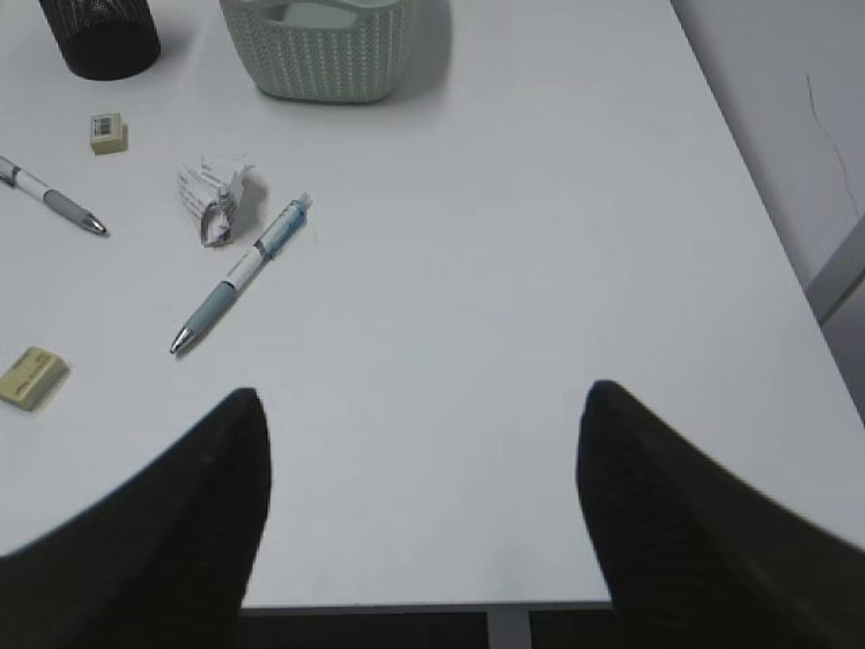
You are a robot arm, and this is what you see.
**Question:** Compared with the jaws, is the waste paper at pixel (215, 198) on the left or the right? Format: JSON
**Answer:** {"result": "left"}

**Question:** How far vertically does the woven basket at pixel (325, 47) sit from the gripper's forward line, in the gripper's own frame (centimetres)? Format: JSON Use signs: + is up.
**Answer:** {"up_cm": 3.9}

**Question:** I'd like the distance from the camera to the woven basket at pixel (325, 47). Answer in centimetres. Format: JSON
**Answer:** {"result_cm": 48.8}

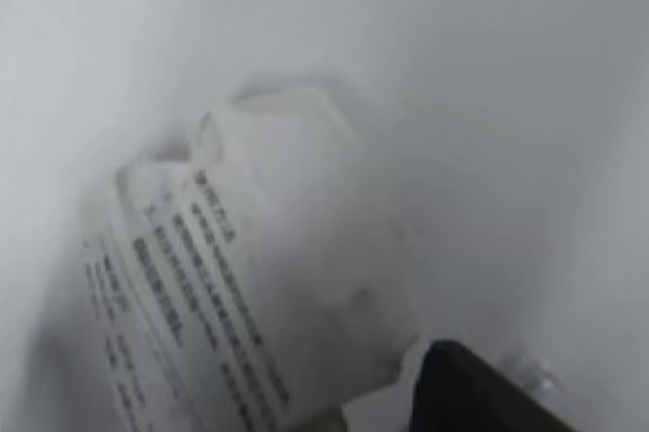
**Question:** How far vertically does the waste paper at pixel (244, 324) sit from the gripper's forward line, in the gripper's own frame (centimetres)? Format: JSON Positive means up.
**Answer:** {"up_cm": 1.4}

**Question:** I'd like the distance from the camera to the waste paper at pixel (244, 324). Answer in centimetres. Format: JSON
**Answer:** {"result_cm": 11.7}

